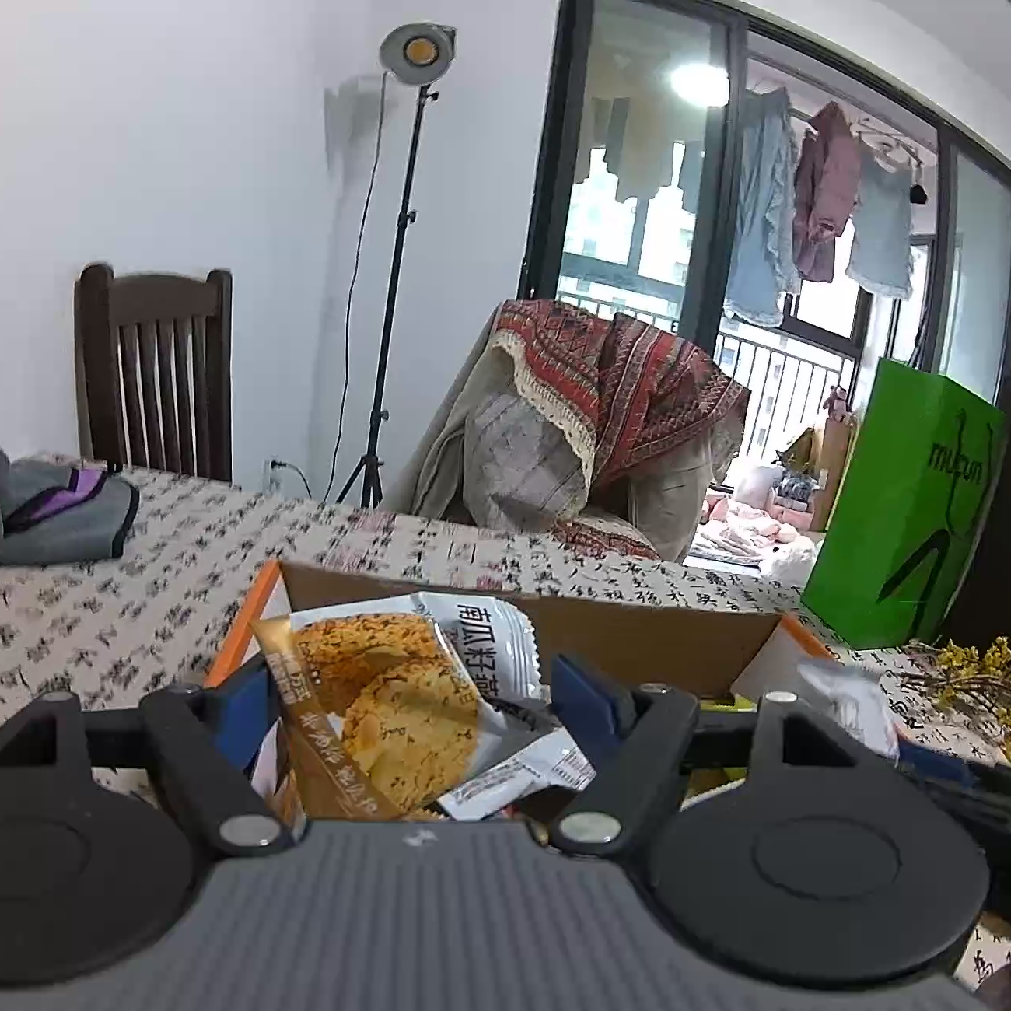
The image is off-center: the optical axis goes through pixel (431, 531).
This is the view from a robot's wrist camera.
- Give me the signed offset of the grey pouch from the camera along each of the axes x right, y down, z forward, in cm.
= (-31.4, -0.7, 42.3)
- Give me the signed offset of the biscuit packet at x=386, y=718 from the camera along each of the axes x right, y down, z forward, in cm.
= (-0.8, 4.5, 12.6)
